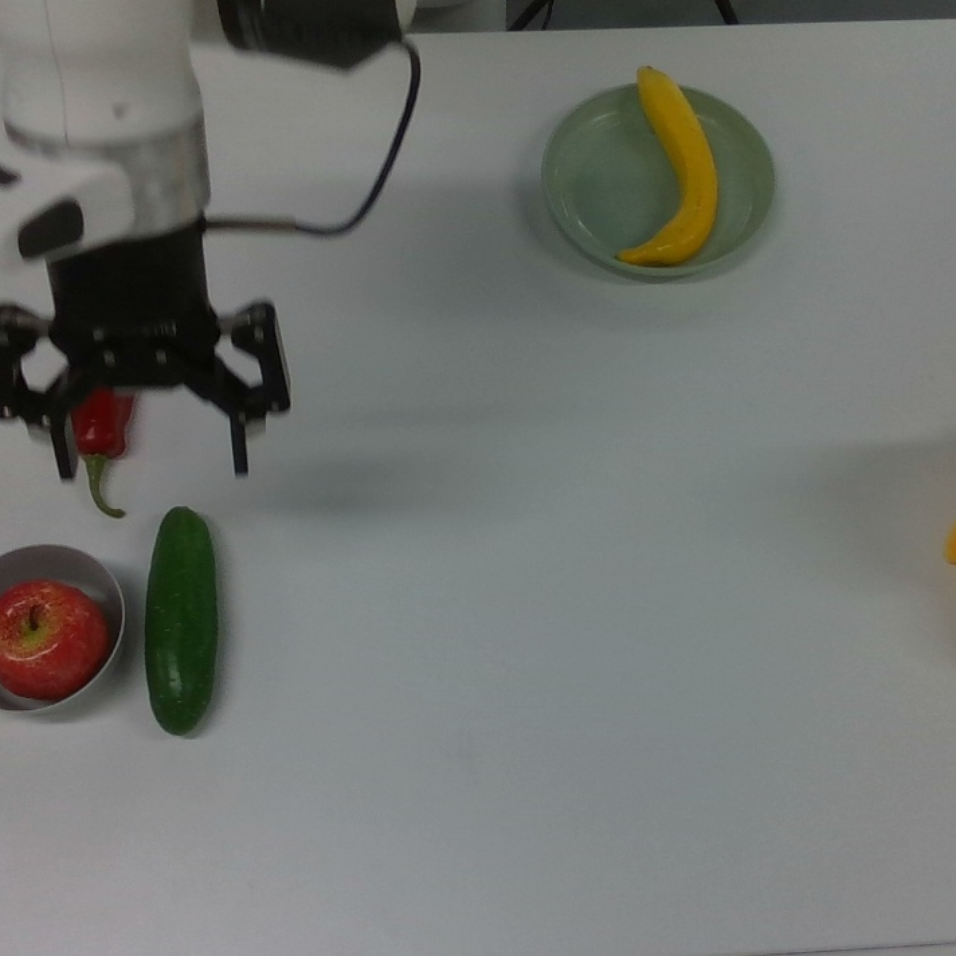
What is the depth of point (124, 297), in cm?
57.2
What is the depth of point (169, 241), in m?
0.574
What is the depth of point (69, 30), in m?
0.483
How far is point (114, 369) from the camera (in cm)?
61.7
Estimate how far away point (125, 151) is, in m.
0.520
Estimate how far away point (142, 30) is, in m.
0.494
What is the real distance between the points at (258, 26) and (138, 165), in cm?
9.6
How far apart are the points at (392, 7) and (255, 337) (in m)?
0.178
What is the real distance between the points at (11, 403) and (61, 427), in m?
0.030
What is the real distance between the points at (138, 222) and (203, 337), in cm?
9.0
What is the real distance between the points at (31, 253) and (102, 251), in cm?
5.2
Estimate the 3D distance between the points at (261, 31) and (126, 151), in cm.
9.8
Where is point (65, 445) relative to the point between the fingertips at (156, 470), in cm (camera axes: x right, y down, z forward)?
-4.1, -1.4, -3.0
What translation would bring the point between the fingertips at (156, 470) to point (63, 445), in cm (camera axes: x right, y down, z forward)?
-4.0, -1.4, -3.3
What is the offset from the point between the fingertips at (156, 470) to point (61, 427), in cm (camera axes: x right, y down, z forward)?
-4.1, -2.3, -3.6
